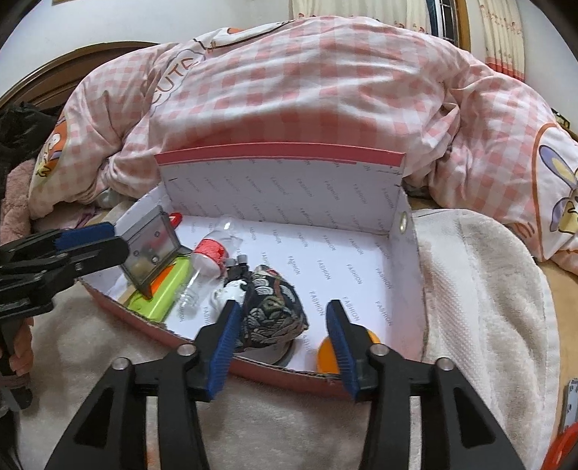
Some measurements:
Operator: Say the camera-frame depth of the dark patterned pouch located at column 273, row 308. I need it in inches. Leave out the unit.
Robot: 4.0
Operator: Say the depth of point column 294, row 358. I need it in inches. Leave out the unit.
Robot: 5.5
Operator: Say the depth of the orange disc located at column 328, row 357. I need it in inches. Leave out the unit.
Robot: 4.6
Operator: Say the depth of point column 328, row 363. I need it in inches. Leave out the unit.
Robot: 4.5
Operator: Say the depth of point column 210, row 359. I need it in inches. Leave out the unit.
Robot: 2.8
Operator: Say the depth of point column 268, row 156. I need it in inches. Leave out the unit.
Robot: 8.2
